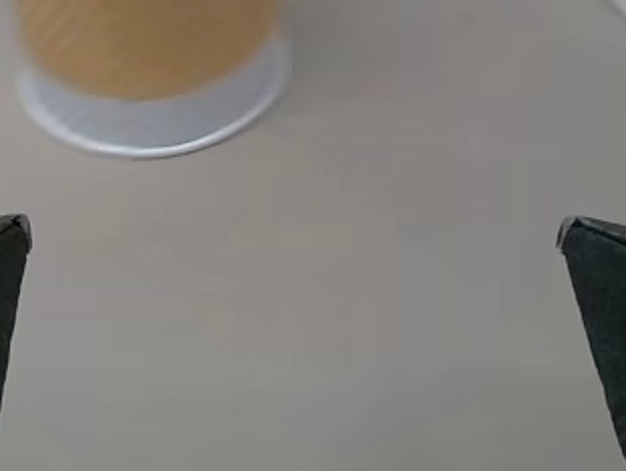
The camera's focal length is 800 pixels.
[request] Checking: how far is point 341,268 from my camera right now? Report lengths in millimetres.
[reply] About 174 millimetres
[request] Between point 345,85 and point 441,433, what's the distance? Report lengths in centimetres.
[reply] About 10.4 centimetres
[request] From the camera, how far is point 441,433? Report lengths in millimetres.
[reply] About 140 millimetres
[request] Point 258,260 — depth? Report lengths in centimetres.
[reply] About 17.5 centimetres
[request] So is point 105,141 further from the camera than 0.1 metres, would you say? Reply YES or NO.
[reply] YES
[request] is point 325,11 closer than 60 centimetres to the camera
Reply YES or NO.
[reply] YES
